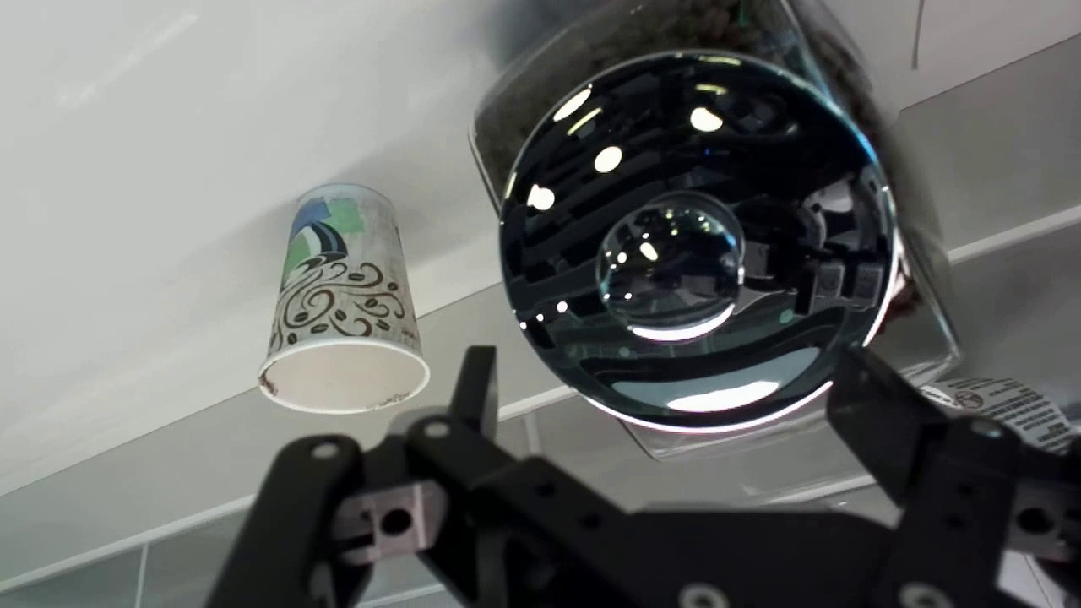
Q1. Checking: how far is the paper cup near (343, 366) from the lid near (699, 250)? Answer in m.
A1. 0.238 m

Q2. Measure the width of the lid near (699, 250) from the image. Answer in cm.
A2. 12.1 cm

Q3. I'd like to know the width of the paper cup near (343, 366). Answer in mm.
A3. 72 mm

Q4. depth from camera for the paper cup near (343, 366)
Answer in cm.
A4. 35.6 cm

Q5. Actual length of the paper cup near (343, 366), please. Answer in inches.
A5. 5.2 in

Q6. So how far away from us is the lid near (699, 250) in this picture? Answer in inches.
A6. 7.5 in

